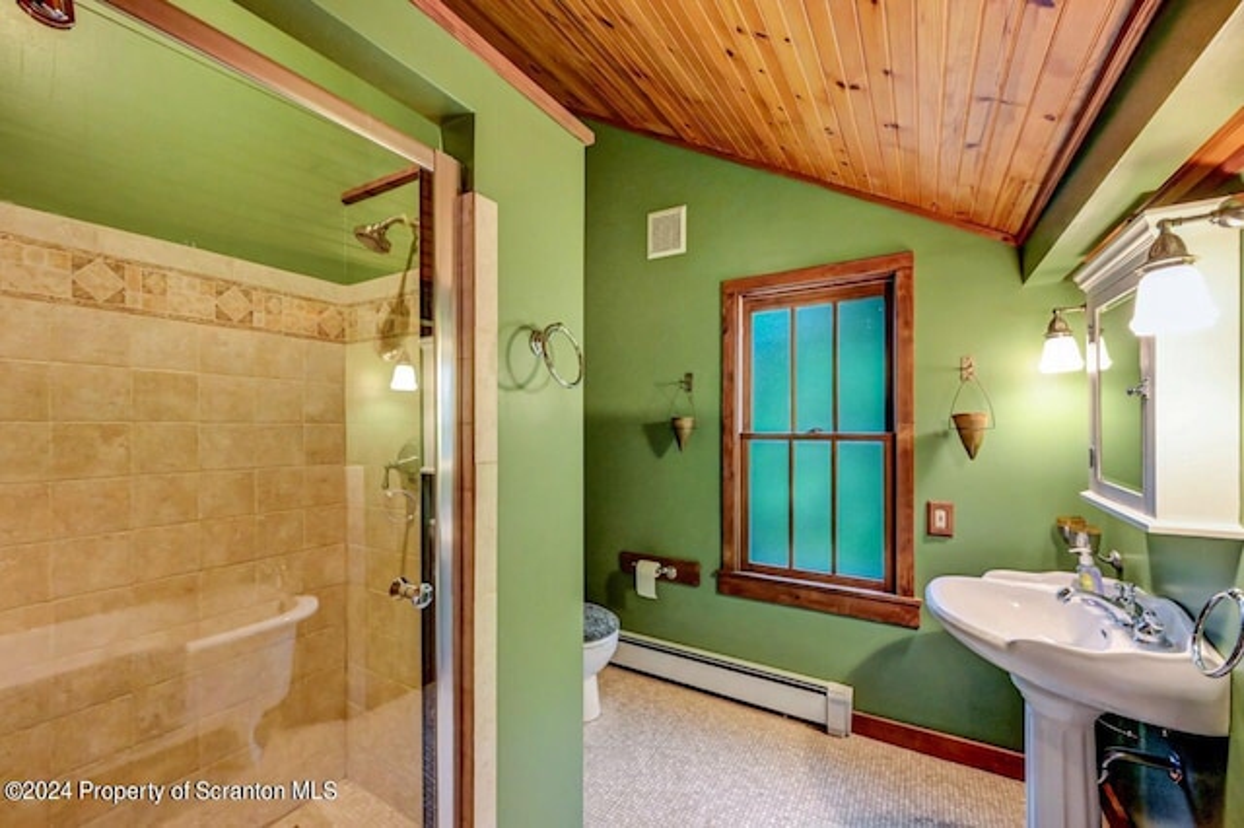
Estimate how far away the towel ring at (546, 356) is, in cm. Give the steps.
Edges: (531, 327), (578, 386)
Actual size ≈ 20.2 cm
Size in the image = √((578 - 531)² + (386 - 327)²) = 75 px
Focal length ≈ 520 px
Depth = focal length · actual size / size in the image = 520 · 20.2 / 75 = 140.1 cm
